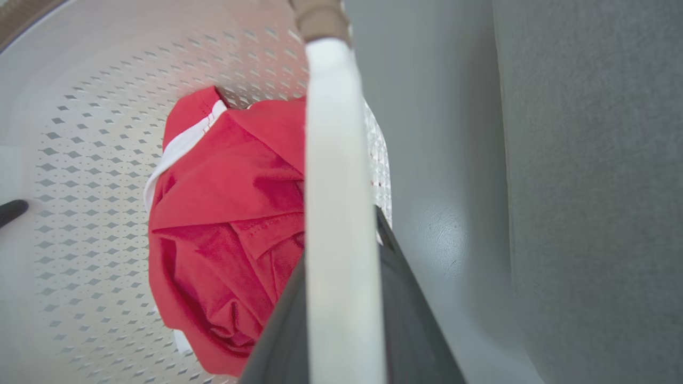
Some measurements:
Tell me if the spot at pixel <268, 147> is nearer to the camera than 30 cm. yes
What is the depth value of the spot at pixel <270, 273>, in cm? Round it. 14
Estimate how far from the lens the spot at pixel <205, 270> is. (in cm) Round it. 15
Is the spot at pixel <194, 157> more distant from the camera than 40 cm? no
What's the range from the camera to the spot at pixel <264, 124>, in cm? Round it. 15
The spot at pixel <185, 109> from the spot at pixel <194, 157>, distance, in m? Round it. 0.05
